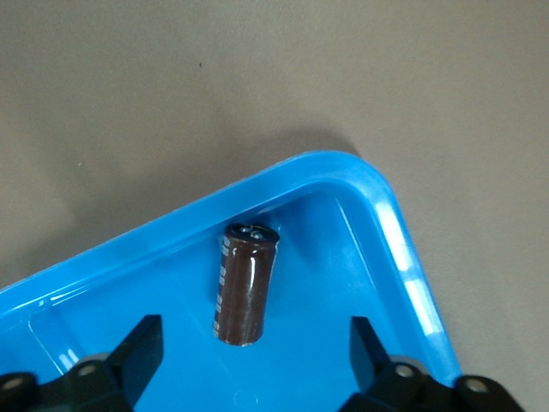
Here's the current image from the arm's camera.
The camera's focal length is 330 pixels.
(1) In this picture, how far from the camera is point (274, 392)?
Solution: 22.0 centimeters
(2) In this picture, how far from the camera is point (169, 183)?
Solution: 19.0 centimeters
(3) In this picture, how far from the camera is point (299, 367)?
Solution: 21.4 centimeters
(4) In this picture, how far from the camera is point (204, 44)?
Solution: 17.1 centimeters
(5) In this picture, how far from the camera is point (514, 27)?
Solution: 16.1 centimeters
